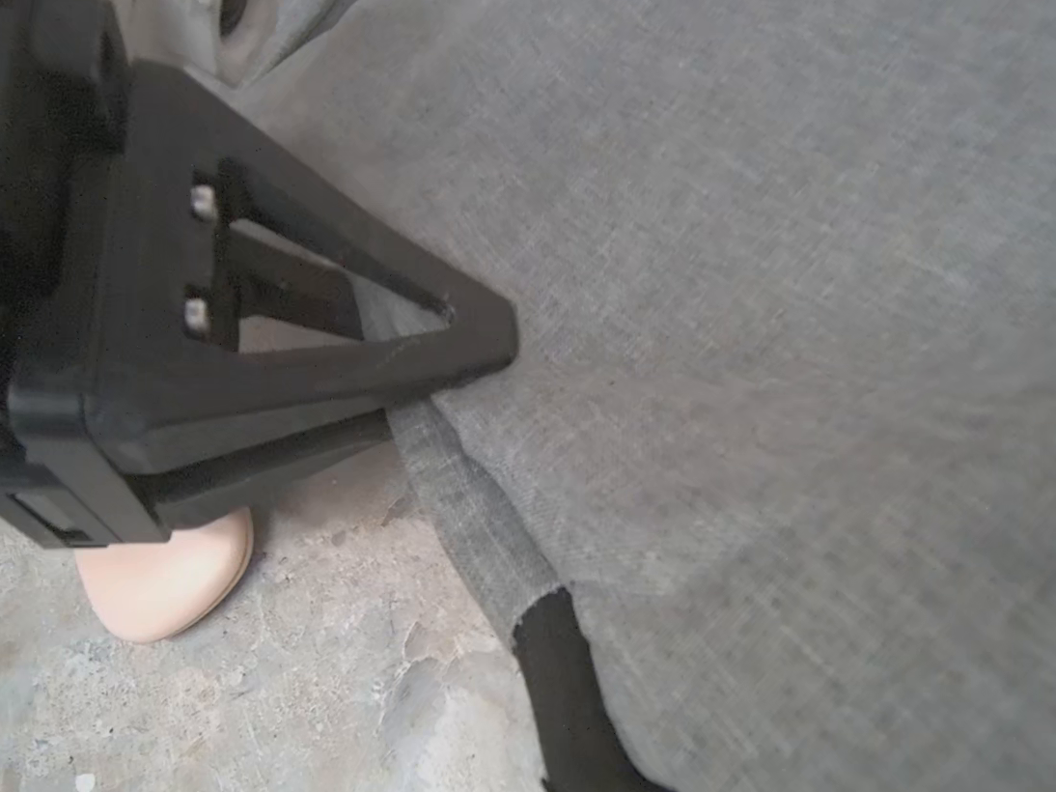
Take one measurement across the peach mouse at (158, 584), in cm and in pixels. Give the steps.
True size ~ 5.2 cm
Edges: (90, 603), (249, 561)
Size in the image = sqrt((249 - 90)**2 + (603 - 561)**2) = 164 px
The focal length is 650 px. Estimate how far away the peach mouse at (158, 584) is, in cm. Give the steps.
Depth = focal length * true size / size in the image = 650 * 5.2 / 164 = 20.6 cm
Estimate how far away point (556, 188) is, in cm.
15.7
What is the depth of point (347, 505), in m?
0.196
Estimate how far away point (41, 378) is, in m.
0.101
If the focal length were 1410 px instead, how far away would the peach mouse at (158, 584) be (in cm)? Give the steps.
Depth = focal length * true size / size in the image = 1410 * 5.2 / 164 = 44.7 cm
